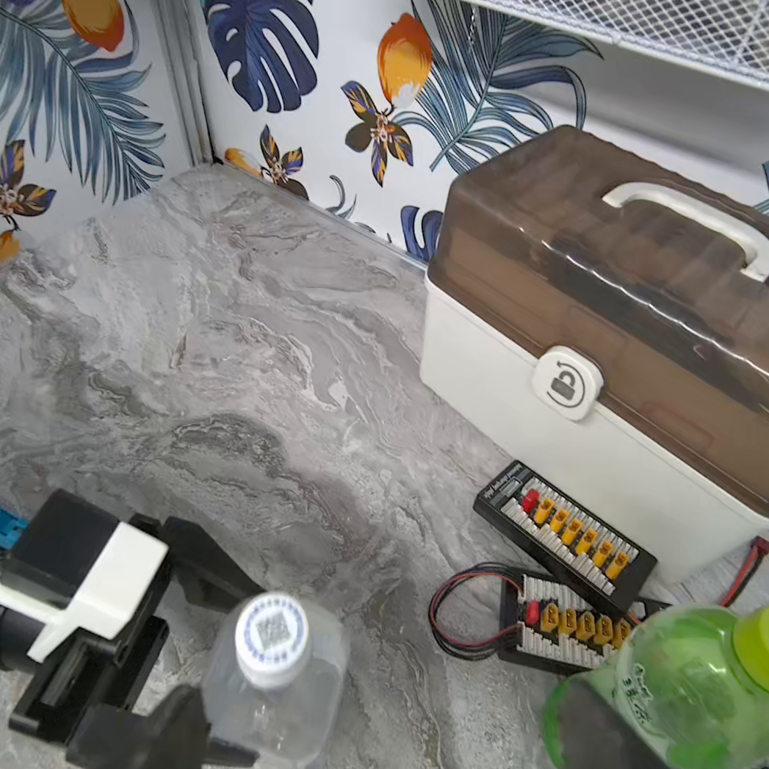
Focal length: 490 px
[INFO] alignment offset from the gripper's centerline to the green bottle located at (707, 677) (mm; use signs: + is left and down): (-136, 93)
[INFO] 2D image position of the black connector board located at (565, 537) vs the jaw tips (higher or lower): higher
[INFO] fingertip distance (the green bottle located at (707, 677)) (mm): 184
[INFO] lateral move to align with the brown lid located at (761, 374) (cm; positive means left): -22.0
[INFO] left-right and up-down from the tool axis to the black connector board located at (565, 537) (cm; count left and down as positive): (-15.0, 17.3)
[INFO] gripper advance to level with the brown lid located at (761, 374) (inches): 8.4
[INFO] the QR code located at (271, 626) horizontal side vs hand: left
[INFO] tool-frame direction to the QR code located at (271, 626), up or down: down
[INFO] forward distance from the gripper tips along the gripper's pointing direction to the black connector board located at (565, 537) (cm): 27.6
